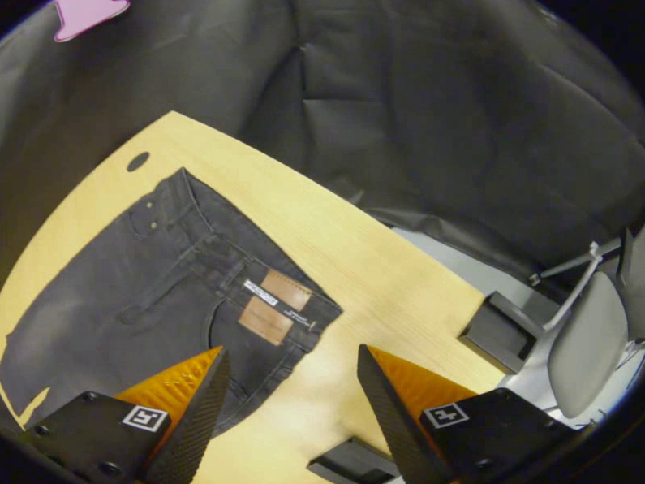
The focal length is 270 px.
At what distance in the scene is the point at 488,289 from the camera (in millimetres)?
1082

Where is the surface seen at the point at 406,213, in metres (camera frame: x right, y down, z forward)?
(0.342, -0.128, 1.022)

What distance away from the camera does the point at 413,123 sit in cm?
64.8

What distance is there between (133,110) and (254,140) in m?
0.35

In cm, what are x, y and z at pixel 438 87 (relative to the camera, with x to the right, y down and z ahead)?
(30.8, -44.0, 50.5)

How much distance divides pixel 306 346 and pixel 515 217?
3.097 feet

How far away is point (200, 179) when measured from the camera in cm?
31.8

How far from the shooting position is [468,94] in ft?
1.58

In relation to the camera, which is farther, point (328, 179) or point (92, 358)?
point (328, 179)

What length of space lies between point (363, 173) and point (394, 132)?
0.758 feet

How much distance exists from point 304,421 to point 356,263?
6.54 inches

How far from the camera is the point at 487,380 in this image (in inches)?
6.80

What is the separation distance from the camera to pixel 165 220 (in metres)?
0.29

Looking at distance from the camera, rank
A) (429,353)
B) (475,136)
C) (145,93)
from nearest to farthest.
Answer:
1. (429,353)
2. (145,93)
3. (475,136)

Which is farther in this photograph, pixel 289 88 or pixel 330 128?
pixel 330 128

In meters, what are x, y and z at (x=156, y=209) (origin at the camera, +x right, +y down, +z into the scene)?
(-0.223, -0.052, 0.301)

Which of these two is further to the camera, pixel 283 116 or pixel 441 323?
pixel 283 116

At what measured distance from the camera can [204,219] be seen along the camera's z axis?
0.912 feet

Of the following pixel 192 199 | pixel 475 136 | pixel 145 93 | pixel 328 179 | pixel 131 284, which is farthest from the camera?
pixel 328 179

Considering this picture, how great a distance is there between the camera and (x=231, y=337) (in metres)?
0.21

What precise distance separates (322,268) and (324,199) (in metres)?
0.09

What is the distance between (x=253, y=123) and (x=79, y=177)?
47.7 centimetres

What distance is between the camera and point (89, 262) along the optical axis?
0.27 metres
